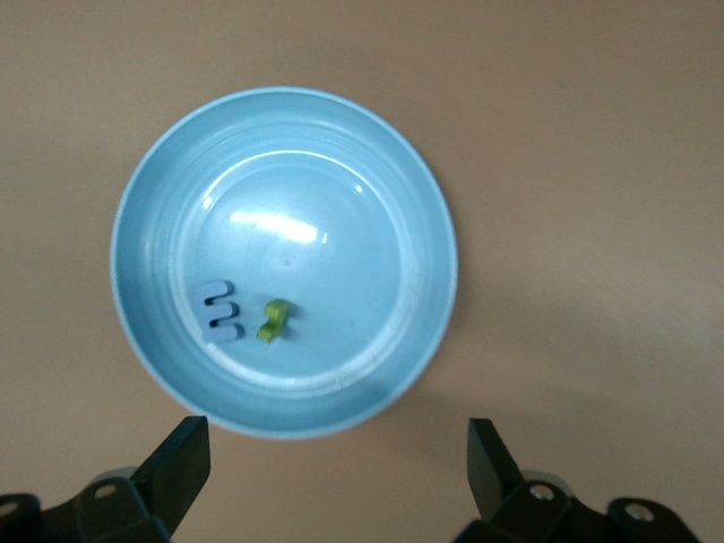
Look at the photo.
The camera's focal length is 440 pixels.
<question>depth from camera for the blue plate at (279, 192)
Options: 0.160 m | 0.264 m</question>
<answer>0.264 m</answer>
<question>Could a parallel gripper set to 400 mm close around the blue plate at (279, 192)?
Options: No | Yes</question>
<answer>Yes</answer>
